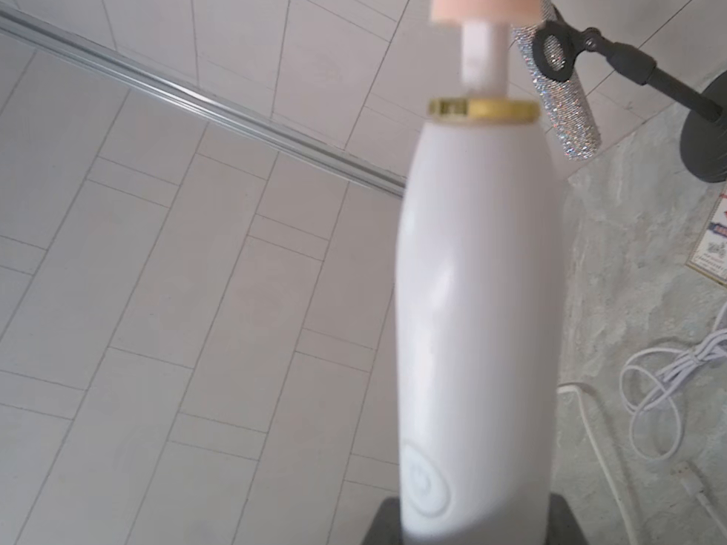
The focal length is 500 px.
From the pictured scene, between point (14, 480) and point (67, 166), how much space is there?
40.9 cm

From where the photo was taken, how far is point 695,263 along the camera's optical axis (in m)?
0.406

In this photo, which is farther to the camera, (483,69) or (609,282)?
(609,282)

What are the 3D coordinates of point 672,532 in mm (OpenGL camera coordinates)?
(257, -202, -385)

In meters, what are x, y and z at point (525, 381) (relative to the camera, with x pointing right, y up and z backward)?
(0.022, -0.014, -0.065)

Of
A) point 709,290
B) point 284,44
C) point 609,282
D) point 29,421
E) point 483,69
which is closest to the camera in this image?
point 483,69

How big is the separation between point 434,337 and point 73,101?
964 millimetres

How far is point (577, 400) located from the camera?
0.556 m

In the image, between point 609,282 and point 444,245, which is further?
point 609,282

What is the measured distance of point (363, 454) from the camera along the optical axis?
2.797 ft

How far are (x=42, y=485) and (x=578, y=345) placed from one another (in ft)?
2.363

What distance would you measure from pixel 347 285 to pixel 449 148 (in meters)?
0.837

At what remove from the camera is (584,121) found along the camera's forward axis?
44.0 cm

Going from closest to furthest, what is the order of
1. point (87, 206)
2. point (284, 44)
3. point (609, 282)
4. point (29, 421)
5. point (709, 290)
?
1. point (709, 290)
2. point (609, 282)
3. point (284, 44)
4. point (29, 421)
5. point (87, 206)

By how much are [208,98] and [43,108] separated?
0.753 ft

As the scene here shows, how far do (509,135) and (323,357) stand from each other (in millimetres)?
826

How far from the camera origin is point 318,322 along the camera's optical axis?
0.878m

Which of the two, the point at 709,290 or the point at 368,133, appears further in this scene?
the point at 368,133

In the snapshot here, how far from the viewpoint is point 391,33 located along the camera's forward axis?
2.016ft

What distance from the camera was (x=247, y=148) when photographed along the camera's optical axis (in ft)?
2.986

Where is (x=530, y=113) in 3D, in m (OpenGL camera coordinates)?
(0.022, 0.019, -0.061)

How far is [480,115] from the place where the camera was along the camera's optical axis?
6.1 cm

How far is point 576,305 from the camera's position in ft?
1.995
